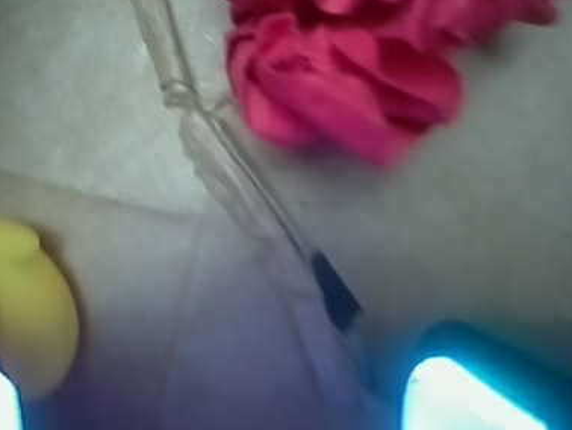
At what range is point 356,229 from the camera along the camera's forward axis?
0.093 m

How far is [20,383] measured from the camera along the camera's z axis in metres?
0.077

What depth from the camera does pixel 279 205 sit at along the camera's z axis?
3.57 inches

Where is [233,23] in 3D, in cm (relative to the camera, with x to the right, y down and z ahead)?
(-0.8, -3.1, 8.0)

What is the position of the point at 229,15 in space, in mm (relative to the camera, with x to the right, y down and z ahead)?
(-9, -35, 87)

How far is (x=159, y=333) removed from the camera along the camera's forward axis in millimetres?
90

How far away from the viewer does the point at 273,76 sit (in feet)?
0.198

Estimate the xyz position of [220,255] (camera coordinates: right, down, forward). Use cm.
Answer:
(-1.2, 0.7, 9.0)

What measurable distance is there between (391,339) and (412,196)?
1.03 inches

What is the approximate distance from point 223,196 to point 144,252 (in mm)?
18

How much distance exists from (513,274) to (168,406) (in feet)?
0.220

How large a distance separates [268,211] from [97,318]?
3.8cm

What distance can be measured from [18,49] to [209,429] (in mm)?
80

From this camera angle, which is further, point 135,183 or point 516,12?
point 135,183

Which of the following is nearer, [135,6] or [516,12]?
[516,12]

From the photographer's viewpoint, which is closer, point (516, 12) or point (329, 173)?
point (516, 12)

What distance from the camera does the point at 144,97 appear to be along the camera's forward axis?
8.7 cm

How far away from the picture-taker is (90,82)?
0.086 meters

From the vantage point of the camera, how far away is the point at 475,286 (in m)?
0.096

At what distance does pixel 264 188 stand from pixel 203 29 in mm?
30

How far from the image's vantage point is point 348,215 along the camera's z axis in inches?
3.66
